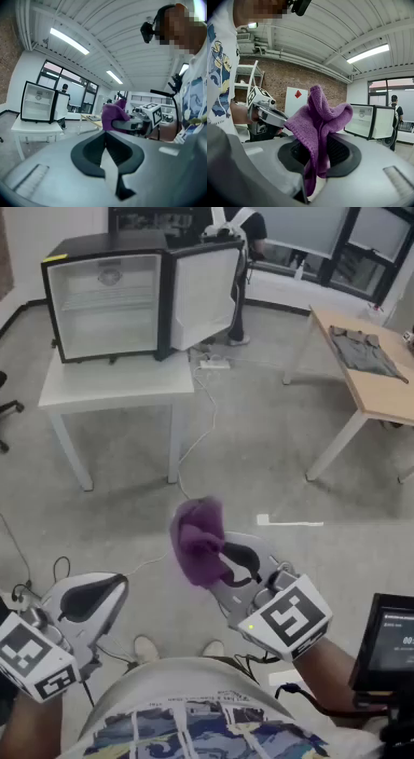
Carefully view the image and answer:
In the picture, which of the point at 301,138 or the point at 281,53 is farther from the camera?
the point at 281,53

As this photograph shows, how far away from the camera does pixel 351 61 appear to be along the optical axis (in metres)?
1.118

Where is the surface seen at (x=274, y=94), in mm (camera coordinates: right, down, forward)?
(-1018, -244, 1589)

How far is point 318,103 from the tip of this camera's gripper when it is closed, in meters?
0.057

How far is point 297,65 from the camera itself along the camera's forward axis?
1746 mm

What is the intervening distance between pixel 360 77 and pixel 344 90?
3.114 feet

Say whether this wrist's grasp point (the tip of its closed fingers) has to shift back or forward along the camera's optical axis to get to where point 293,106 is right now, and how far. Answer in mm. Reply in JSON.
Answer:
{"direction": "forward", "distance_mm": 1173}

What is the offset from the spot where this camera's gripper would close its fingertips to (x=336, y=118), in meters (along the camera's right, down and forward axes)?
(0.029, -0.027, -0.020)

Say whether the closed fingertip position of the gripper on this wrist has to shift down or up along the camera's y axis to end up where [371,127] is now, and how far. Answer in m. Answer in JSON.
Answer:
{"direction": "down", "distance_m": 0.212}

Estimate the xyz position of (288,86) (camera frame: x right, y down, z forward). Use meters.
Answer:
(-0.639, -0.495, 1.726)

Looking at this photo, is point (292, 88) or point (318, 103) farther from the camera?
point (292, 88)

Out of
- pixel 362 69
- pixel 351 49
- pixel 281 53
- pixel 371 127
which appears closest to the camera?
pixel 371 127

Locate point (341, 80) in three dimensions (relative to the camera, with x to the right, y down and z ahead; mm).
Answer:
(1358, -1036, 2338)

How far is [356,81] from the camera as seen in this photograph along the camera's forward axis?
86.34 inches

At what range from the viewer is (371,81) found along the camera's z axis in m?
1.711

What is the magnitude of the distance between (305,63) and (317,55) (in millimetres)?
471

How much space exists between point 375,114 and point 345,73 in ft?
8.107

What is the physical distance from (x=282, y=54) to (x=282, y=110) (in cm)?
150.7

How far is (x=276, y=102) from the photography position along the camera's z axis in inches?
64.22

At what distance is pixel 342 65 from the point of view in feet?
5.710

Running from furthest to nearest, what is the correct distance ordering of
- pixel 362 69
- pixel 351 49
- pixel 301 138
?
pixel 362 69 → pixel 351 49 → pixel 301 138

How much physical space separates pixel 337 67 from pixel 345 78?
556 millimetres

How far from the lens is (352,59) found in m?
1.051

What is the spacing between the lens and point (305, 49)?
1392mm

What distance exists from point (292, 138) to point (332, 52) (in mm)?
2035

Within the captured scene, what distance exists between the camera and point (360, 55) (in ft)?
2.710

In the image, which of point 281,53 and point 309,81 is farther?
point 309,81
